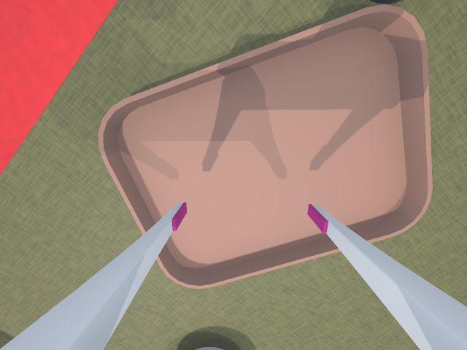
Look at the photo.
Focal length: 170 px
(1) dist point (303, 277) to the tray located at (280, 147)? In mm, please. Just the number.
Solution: 178
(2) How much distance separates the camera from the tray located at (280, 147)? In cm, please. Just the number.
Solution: 18.1
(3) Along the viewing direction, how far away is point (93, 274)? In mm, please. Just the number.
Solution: 224
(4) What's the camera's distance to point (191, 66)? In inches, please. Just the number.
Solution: 6.5
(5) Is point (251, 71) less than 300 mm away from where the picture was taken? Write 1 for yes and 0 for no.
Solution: 1
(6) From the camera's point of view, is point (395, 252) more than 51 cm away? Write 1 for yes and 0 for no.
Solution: 0
